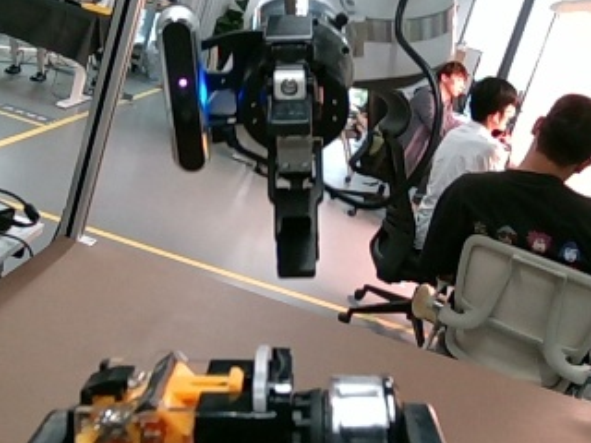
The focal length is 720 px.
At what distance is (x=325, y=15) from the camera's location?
57.0cm

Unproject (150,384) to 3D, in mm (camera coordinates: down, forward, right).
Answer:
(33, 149, -30)

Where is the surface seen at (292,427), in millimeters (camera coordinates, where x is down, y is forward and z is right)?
(41, 146, -1)

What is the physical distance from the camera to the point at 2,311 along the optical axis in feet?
3.612

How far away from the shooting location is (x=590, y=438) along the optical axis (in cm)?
130.9

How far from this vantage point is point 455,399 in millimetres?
1295

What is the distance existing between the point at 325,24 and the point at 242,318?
90.0 cm

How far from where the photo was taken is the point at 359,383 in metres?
0.155

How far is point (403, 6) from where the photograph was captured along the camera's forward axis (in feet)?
1.794

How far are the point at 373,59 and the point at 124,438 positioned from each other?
493 mm

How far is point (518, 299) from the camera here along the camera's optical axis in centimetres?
220.4

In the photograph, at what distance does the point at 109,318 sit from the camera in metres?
1.186

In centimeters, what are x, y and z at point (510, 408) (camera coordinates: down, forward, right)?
(33.6, 132.3, 38.8)

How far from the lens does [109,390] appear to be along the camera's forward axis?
0.146m
